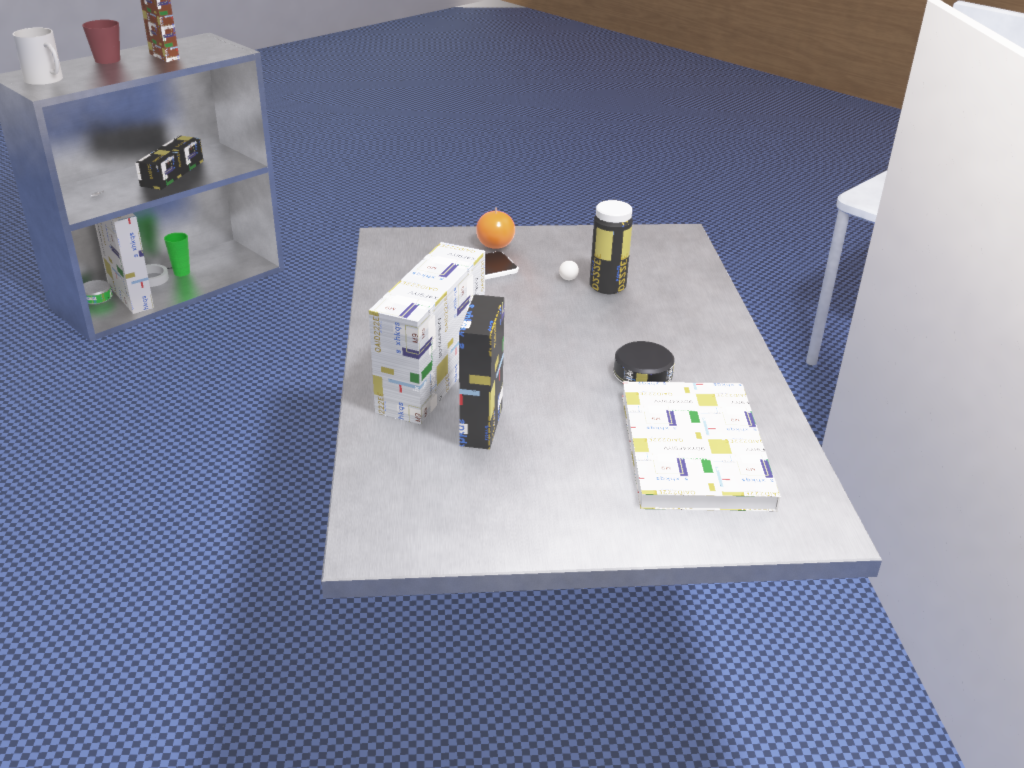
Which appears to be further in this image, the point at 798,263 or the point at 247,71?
the point at 798,263

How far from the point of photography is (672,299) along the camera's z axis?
1676 millimetres

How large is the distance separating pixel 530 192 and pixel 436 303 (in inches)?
91.68

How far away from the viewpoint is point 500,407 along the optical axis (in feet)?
4.556

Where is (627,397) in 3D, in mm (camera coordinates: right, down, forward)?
(157, 18, 1395)

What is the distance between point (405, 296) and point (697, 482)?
44.0 centimetres

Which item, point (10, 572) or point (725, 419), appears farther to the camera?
point (10, 572)

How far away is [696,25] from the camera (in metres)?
4.987

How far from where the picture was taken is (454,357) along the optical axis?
143.2 centimetres

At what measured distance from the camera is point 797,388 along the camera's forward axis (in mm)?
2590

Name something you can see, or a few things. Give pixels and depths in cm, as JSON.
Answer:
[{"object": "can", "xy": [643, 363], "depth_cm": 144.6}, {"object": "ball", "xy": [568, 270], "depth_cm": 170.2}]

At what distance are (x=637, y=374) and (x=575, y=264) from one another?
1.109 ft

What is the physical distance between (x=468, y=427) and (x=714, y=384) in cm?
35.9

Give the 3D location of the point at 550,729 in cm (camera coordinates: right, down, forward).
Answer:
(6.4, 57.6, 171.6)

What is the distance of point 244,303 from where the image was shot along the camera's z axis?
288.7 centimetres

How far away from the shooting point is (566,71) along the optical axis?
475.7 centimetres

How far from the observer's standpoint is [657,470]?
1264 mm

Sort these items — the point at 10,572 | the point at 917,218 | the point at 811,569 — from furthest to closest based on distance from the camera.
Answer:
the point at 10,572
the point at 917,218
the point at 811,569
